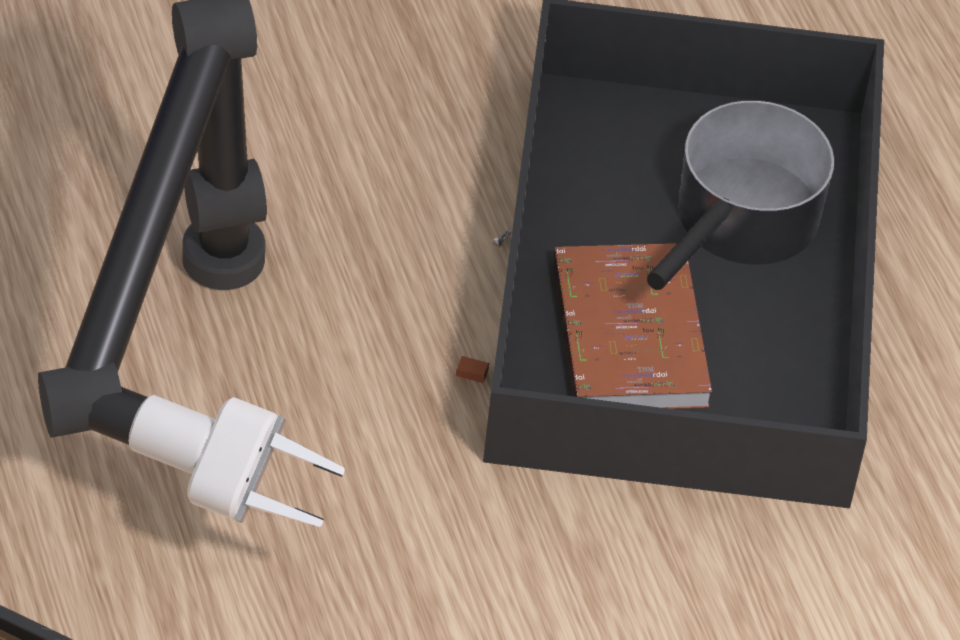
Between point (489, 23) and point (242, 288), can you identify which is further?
point (489, 23)

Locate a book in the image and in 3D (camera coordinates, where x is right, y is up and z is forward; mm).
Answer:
(630,327), at (167, -8, 4023)

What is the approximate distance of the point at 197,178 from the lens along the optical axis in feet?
13.016

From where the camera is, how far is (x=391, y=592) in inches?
149.75

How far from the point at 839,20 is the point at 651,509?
2.623ft

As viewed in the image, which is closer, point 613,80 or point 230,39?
point 230,39

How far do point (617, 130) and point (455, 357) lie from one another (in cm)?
40.1

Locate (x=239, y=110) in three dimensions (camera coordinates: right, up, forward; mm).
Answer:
(-260, 227, 3923)

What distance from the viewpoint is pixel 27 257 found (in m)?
4.067

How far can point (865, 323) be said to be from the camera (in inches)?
154.81

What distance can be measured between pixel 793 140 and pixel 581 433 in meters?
0.525

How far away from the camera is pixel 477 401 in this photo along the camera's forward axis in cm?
397.8

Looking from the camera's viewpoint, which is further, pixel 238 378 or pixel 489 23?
pixel 489 23

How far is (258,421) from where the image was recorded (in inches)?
146.47

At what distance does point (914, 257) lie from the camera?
4.161 meters

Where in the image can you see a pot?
(749,186)

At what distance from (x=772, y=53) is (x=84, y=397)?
0.979 meters

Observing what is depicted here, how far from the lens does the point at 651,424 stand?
12.615 feet

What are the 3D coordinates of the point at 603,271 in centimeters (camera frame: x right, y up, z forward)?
(13.9, 5.4, 407.3)
